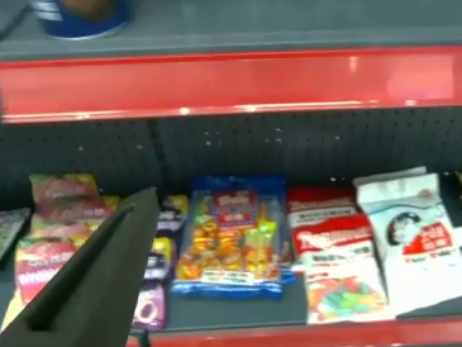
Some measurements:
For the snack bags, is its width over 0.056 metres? yes
